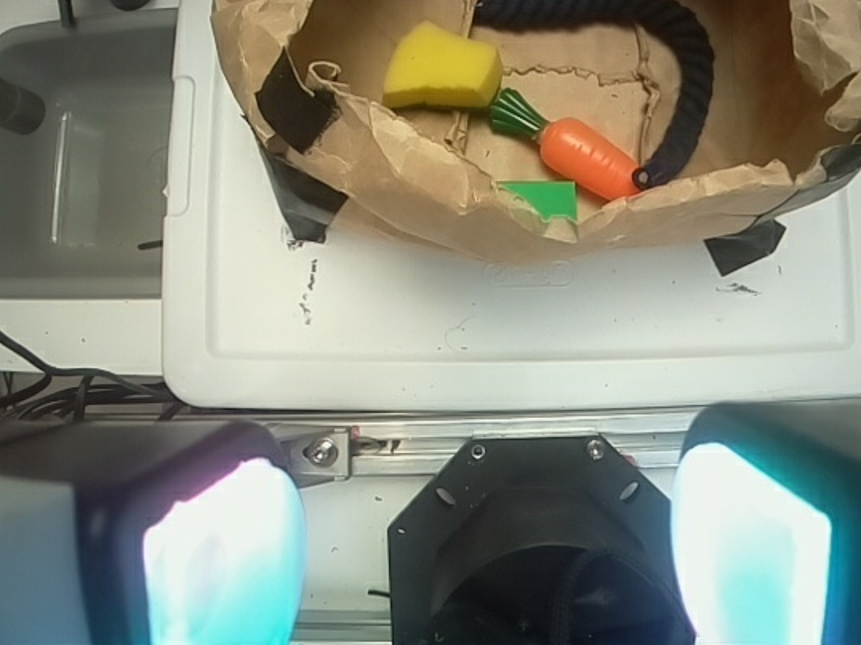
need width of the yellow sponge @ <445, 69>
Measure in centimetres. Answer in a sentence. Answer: Width-wise, the yellow sponge @ <445, 69> comes in at 3.9 cm.
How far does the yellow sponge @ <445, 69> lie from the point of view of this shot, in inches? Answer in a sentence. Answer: The yellow sponge @ <445, 69> lies at roughly 10.4 in from the camera.
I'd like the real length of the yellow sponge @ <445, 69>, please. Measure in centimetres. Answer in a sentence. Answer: Measured end to end, the yellow sponge @ <445, 69> is approximately 5.7 cm.
